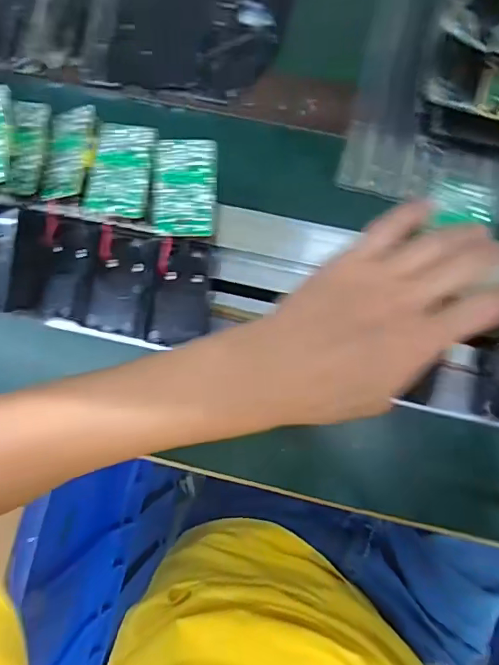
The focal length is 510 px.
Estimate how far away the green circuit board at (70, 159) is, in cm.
34.0
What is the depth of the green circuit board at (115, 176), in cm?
33.7
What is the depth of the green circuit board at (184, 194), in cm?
33.2
